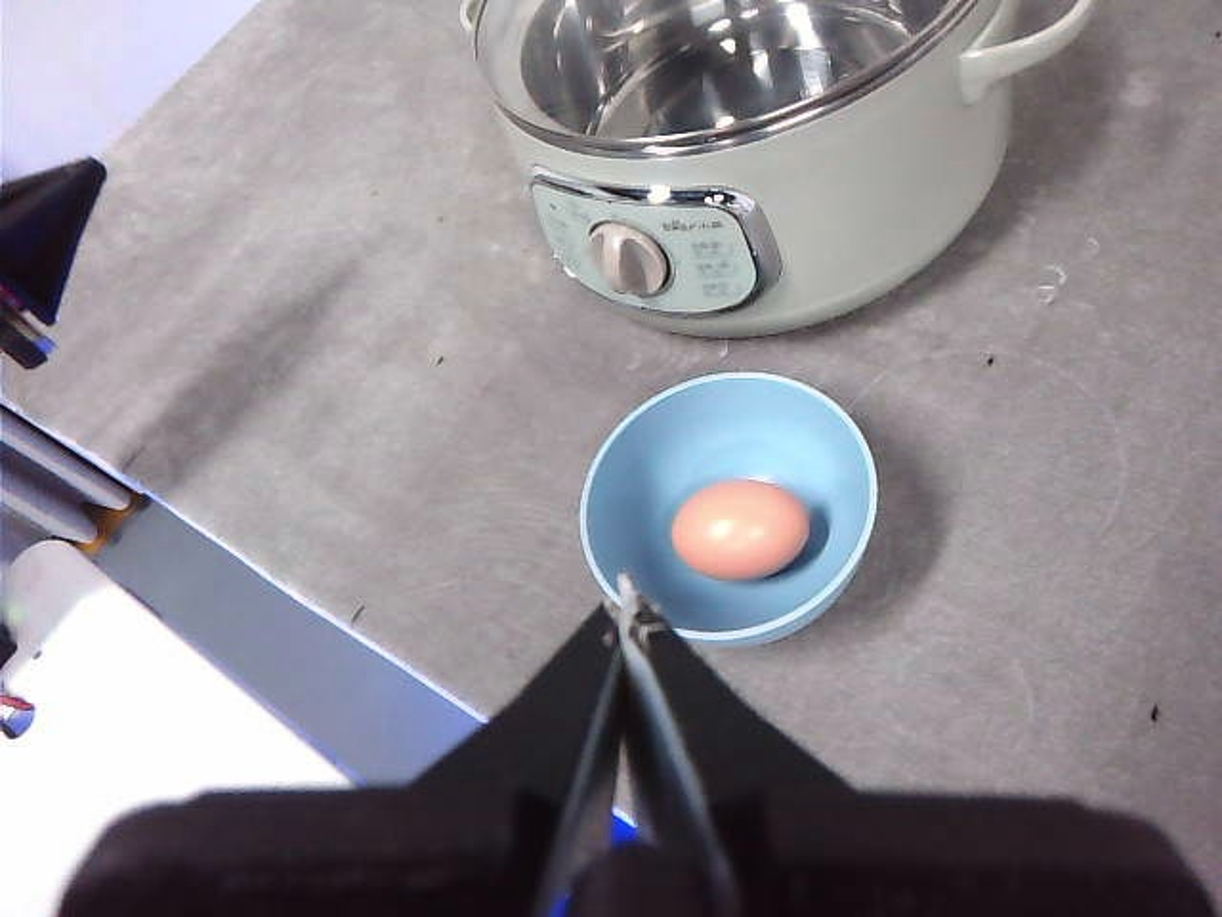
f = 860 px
Ignore everything else; how wide is the brown egg at pixel (737, 530)?
A: 513 mm B: 248 mm C: 120 mm D: 58 mm
D: 58 mm
